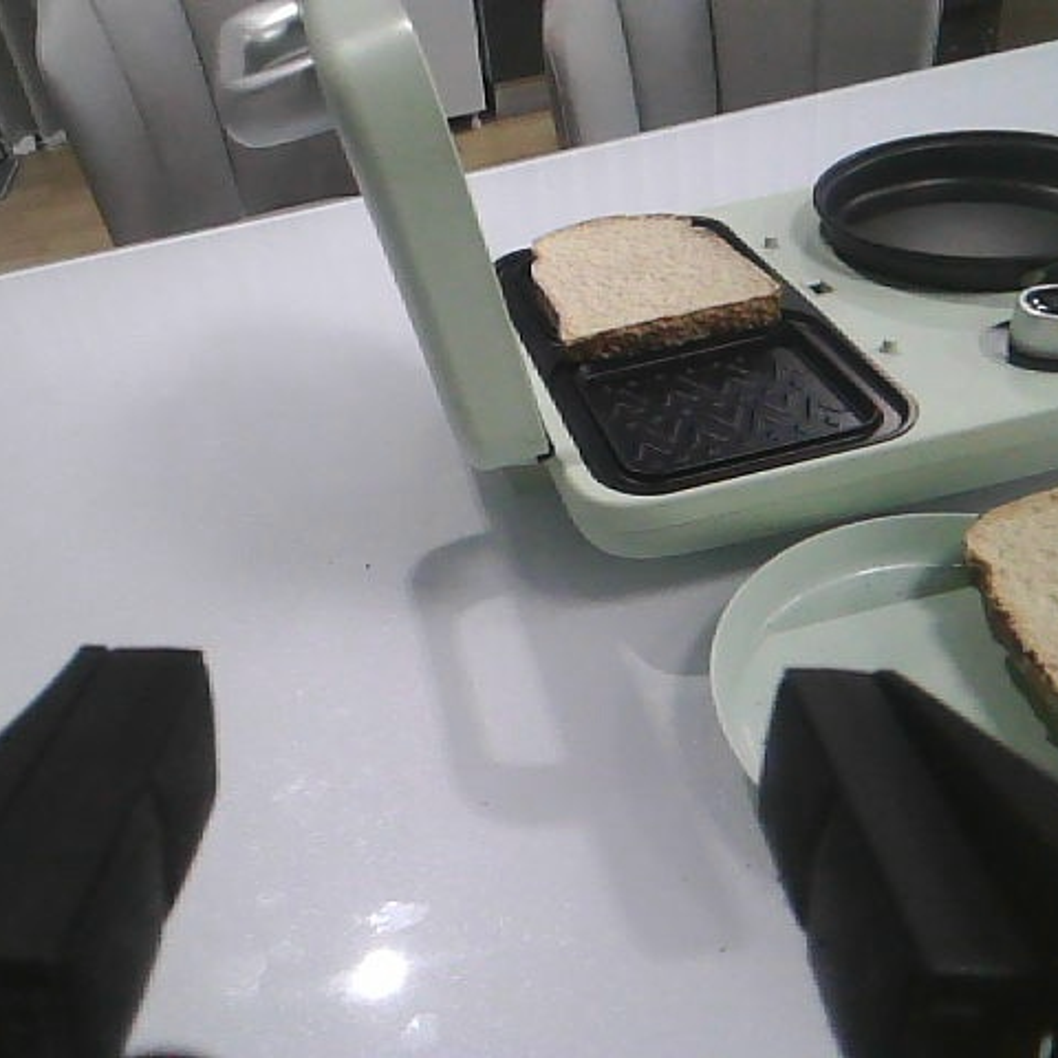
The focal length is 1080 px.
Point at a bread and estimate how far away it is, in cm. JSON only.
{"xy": [624, 285], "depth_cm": 53.8}
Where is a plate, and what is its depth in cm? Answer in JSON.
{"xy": [869, 596], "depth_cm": 43.4}
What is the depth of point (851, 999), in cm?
8.5
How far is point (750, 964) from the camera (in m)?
0.327
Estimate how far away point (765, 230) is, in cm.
59.7
